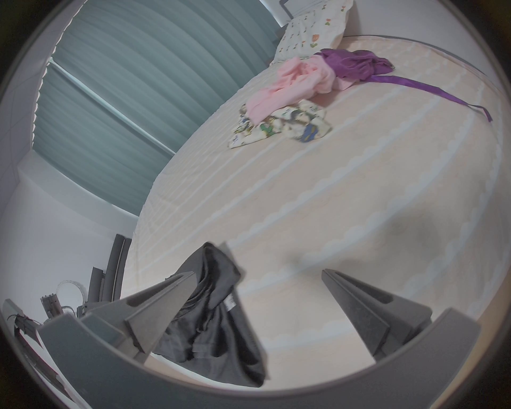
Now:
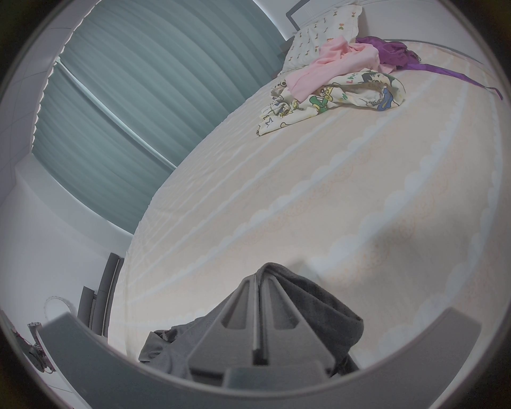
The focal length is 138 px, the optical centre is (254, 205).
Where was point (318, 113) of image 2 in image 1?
[267, 137]
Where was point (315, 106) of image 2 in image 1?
[264, 132]
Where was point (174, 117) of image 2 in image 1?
[171, 106]
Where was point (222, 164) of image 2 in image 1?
[205, 167]
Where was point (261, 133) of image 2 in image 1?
[230, 147]
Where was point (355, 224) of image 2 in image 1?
[248, 227]
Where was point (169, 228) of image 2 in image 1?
[169, 214]
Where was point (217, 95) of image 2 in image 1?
[211, 83]
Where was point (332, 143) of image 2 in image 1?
[260, 170]
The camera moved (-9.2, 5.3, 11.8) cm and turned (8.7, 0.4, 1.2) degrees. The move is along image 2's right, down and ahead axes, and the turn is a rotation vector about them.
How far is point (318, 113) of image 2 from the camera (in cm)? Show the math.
In image 1: (267, 137)
Lens distortion: too large to triangulate
Depth ≈ 20.9 cm
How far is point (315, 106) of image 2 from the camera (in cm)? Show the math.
In image 1: (264, 132)
Lens distortion: too large to triangulate
Depth ≈ 20.3 cm
